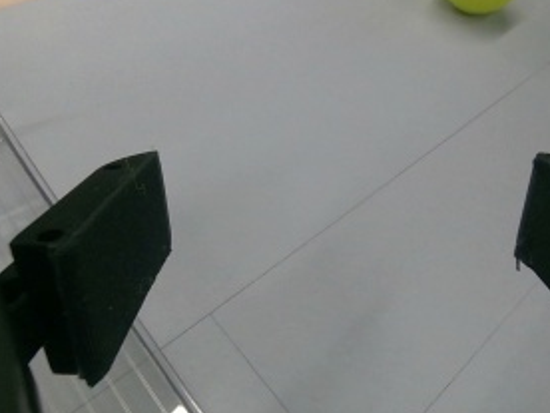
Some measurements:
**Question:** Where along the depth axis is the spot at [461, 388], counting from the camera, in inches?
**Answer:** Looks like 7 inches.

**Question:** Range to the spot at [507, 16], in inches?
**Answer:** That's 14 inches.

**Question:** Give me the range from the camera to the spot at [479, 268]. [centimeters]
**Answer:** Roughly 21 centimeters.

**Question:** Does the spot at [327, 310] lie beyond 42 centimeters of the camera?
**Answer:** Nope

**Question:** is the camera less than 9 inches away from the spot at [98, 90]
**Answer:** Nope

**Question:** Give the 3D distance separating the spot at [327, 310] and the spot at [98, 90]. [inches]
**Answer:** Somewhere around 8 inches.

